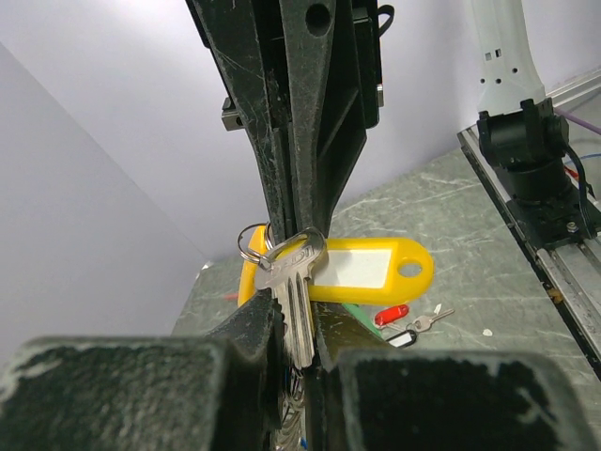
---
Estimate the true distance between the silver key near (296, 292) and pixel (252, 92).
2.7 in

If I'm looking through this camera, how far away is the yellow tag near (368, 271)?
4.0 in

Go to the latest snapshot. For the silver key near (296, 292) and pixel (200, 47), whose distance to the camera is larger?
pixel (200, 47)

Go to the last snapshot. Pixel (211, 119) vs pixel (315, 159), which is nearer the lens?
pixel (315, 159)

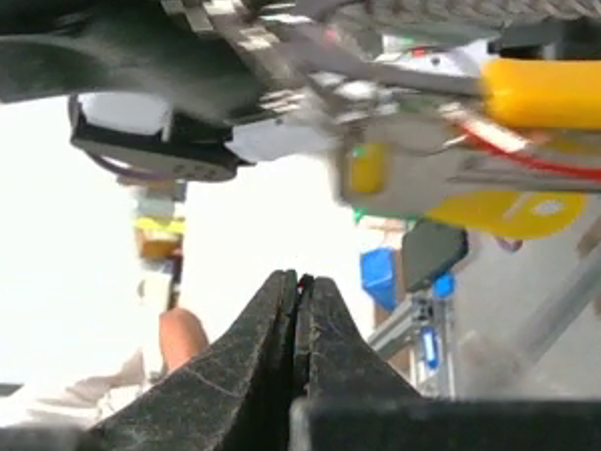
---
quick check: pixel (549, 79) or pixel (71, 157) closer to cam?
pixel (549, 79)

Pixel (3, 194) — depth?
119.8 in

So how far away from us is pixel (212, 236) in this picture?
115.7 in

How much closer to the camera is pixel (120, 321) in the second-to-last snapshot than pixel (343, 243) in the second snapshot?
89.5 in

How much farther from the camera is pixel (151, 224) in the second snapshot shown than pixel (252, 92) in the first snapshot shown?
118.1 in

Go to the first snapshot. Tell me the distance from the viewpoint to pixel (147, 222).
35.9 in

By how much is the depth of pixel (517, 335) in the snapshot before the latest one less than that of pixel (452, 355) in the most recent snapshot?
20.5 in

